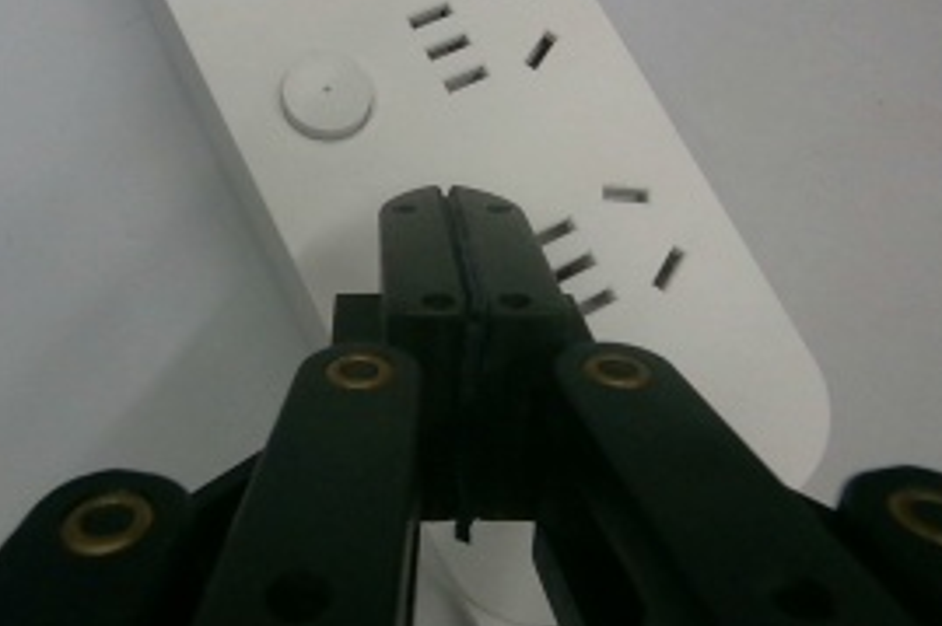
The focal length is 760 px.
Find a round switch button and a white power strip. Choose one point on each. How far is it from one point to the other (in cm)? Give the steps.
Round switch button: at (327, 96), depth ≈ 12.2 cm
White power strip: at (492, 92), depth ≈ 12.6 cm
Difference across the image ≈ 2.7 cm
Depth difference = 12.6 - 12.2 = 0.4 cm
Straight-line distance = √(difference across the image² + depth difference²) = √(2.7² + 0.4²) = 2.7 cm
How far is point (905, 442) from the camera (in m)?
0.151
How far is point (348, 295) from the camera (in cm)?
9.4
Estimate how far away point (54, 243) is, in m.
0.145
